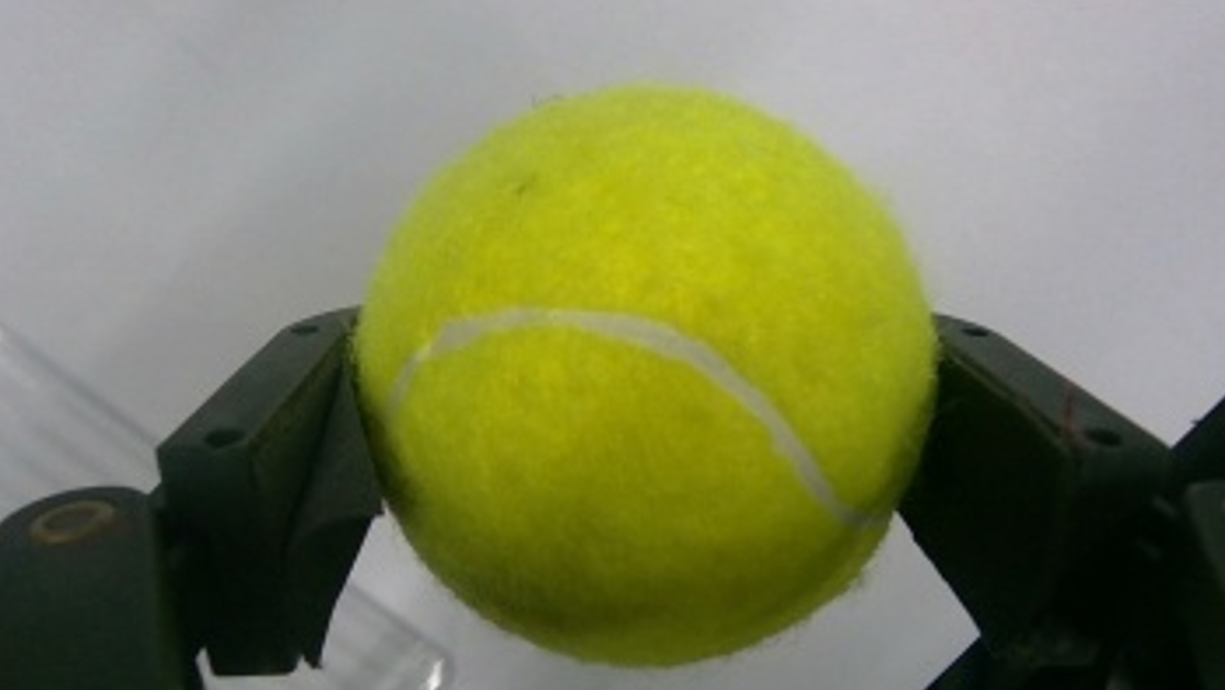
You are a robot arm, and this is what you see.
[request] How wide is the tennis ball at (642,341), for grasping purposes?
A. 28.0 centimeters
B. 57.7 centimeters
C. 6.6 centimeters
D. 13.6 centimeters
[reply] C
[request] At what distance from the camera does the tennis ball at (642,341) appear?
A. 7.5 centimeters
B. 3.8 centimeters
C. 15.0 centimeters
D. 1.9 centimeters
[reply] A
